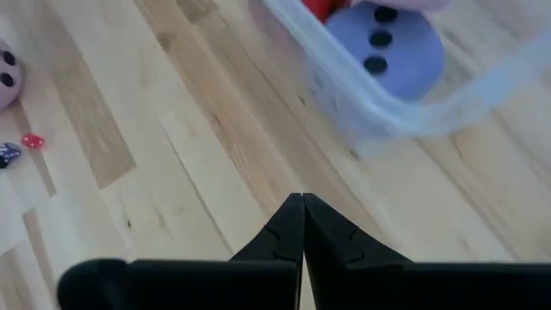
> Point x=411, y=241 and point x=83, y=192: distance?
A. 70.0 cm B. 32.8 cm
B
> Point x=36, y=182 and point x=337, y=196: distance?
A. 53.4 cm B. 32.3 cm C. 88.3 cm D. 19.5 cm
B
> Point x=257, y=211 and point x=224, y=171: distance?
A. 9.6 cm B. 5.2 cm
B
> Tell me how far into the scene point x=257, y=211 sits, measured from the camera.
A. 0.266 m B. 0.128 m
A
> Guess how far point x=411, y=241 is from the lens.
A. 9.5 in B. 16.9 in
A
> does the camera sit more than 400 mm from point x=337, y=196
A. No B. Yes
A
